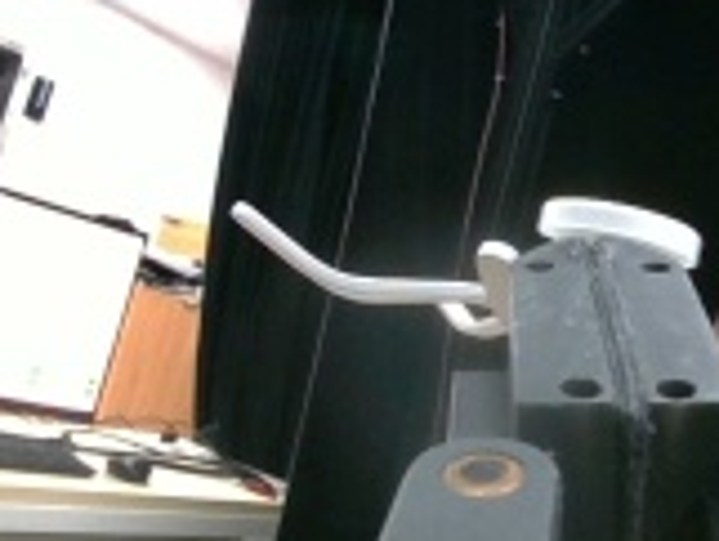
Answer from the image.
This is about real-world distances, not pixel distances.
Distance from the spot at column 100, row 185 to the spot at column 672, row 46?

Approximately 11.0 feet

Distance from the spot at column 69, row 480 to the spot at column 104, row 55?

Approximately 10.1 feet

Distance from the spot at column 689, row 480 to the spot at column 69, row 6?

Approximately 14.7 feet

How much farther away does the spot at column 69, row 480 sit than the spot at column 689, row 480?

Approximately 4.9 feet

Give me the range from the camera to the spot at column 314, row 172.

Approximately 6.6 feet

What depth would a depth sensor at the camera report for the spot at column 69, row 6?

Approximately 13.9 feet

